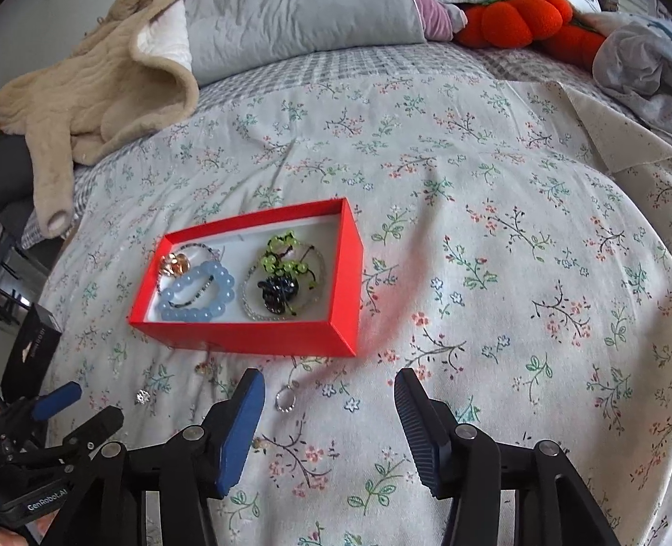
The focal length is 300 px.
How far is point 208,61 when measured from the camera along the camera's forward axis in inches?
22.41

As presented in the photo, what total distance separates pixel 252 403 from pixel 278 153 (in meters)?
0.376

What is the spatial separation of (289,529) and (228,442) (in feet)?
0.397

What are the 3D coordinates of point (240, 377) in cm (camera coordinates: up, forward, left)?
(-7.8, 20.6, 7.3)

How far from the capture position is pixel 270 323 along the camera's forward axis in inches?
6.16

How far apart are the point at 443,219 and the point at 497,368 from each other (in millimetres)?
128

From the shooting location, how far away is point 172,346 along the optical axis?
0.770 feet

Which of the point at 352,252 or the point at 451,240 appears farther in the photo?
the point at 451,240

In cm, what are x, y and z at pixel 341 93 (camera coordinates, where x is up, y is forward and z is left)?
(26.9, 38.6, -0.9)

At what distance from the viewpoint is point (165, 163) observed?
467mm

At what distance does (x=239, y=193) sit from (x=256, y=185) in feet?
0.076

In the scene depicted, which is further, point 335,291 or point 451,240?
point 451,240

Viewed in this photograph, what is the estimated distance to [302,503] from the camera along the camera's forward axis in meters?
0.138

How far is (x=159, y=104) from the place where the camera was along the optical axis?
0.572 m

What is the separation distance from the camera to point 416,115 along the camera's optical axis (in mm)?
360

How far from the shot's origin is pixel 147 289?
22.2 cm

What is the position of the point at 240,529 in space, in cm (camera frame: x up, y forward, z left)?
(-16.3, 12.9, 6.2)

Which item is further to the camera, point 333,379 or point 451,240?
point 451,240

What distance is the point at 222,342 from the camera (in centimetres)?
20.0

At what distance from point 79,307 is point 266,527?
386 mm

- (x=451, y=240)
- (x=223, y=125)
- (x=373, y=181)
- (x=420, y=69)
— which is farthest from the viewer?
(x=223, y=125)

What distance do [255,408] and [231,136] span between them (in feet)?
1.478

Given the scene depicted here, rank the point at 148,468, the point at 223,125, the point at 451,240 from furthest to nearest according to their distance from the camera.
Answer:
the point at 223,125
the point at 451,240
the point at 148,468
